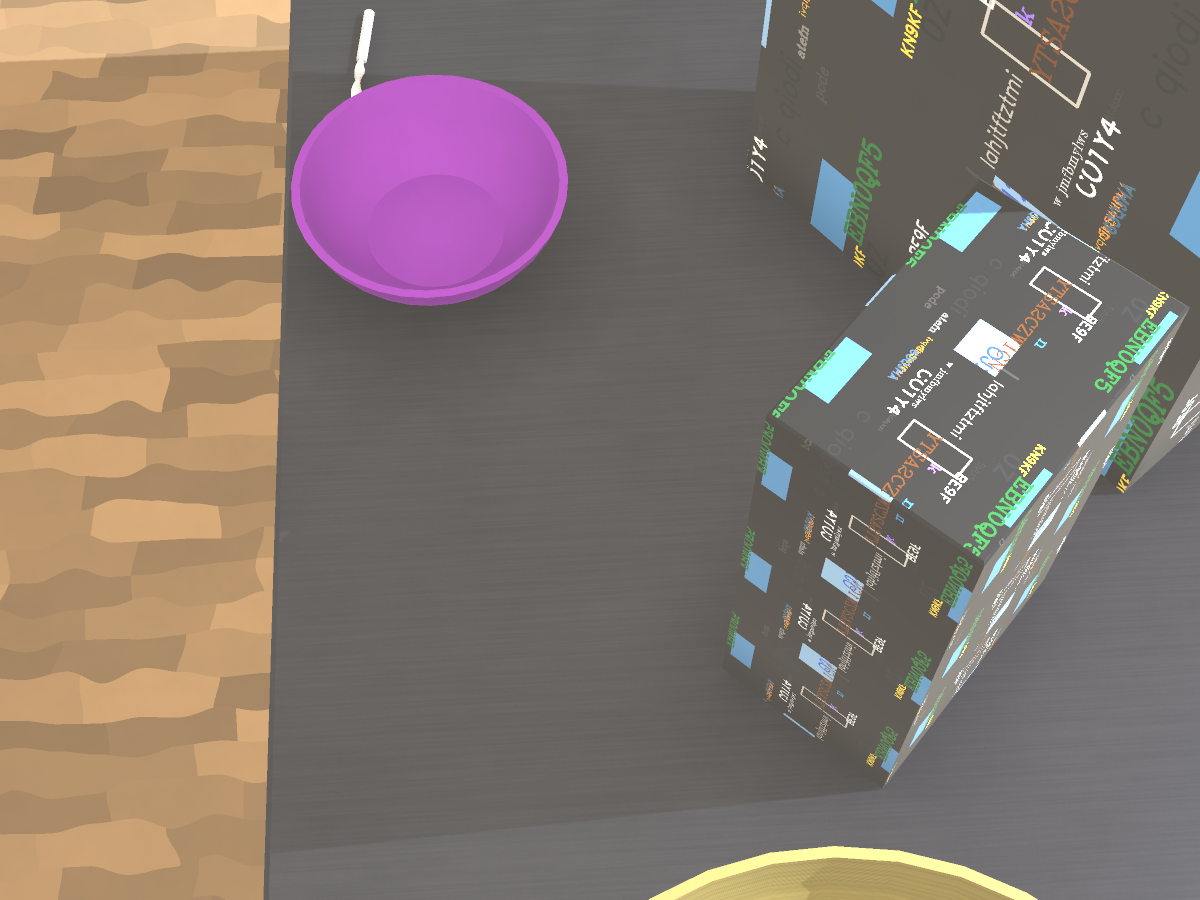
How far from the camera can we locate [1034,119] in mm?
517

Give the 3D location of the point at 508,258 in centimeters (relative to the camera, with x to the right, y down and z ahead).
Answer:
(-3.3, -6.8, 63.6)

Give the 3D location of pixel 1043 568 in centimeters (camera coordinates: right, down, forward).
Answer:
(13.8, 3.7, 55.5)

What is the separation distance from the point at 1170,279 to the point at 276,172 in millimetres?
1188

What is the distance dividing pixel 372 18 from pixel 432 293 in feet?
0.506

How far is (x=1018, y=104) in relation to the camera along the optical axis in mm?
519

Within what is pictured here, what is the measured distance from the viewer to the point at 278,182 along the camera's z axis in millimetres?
1588

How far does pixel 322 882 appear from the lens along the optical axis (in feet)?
1.763

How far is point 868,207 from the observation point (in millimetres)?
616

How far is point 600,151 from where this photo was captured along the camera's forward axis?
67.0cm

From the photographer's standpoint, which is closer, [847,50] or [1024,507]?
[1024,507]

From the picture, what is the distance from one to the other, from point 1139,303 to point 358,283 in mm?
269

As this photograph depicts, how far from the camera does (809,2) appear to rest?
0.569m

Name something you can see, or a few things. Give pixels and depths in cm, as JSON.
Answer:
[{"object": "box", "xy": [935, 473], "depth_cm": 41.9}]

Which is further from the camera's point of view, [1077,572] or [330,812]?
[1077,572]

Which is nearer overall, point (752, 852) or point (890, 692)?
point (890, 692)

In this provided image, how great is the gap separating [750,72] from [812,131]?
0.084 metres

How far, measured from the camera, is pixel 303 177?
626 mm
